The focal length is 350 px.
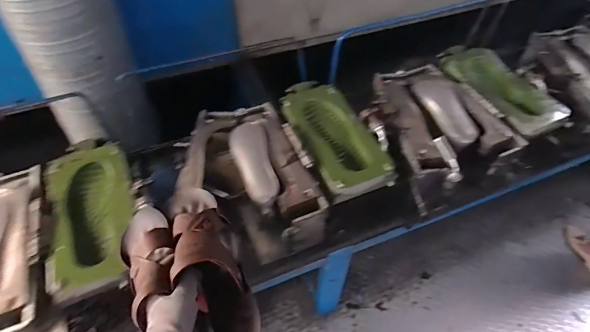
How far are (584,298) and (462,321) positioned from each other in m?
0.562

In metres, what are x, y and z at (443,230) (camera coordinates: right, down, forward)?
(0.758, 0.332, 1.788)

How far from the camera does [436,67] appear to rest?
3.718ft

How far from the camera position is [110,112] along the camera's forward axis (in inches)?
40.32

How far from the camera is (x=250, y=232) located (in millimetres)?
909

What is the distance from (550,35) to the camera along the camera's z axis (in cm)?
128.7

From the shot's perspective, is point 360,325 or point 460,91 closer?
point 460,91

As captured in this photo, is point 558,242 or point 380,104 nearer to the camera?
point 380,104

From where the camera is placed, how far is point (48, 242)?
713 mm

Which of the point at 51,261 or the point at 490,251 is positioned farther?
the point at 490,251

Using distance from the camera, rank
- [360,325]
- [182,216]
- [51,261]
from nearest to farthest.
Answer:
[182,216], [51,261], [360,325]

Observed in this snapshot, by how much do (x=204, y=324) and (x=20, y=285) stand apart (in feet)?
1.301

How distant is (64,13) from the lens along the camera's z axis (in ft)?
2.956

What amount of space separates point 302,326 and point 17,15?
4.383ft

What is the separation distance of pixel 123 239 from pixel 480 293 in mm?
1429

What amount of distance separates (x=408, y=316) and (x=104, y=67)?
1.447 meters

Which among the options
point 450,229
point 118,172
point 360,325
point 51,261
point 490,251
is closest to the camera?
point 51,261

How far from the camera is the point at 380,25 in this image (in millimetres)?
1075

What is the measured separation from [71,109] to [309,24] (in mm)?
1028

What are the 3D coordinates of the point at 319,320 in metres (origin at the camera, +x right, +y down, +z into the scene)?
(0.099, 0.613, 1.391)

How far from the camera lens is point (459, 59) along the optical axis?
3.677 feet

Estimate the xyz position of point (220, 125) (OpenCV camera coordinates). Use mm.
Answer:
(-202, -110, 949)

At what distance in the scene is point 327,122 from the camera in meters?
0.969
